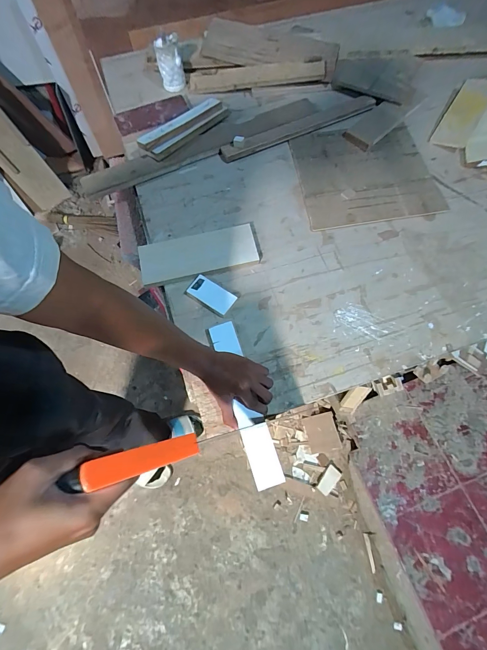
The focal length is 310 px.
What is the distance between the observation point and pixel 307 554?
1029 mm

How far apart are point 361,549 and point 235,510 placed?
1.442ft

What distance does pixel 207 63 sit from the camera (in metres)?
0.831

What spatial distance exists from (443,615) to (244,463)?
705mm

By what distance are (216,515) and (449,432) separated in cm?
86.6

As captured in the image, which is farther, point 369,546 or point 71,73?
point 71,73

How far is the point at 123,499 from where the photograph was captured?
3.579 ft

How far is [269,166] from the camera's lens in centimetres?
73.8

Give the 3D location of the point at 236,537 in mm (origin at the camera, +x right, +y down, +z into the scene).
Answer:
(-25, 736, 1058)

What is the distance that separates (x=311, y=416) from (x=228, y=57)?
1.159m

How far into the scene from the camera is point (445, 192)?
0.721 meters

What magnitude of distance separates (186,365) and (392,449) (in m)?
0.906

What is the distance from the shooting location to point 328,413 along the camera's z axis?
1.143 m

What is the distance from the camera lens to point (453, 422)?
1.074 metres

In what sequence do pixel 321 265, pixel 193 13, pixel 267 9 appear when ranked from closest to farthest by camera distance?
1. pixel 321 265
2. pixel 193 13
3. pixel 267 9

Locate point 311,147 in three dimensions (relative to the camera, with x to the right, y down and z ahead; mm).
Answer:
(168, -444, 762)

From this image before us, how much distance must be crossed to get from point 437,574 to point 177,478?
869mm

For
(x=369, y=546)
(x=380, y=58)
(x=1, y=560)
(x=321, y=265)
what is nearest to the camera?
(x=1, y=560)

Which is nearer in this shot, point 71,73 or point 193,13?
point 193,13

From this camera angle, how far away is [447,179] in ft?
2.411

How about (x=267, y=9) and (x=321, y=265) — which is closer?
(x=321, y=265)

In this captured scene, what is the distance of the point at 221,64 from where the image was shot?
0.827 metres

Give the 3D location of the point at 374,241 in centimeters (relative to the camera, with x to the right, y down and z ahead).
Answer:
(28.9, -18.4, 67.4)
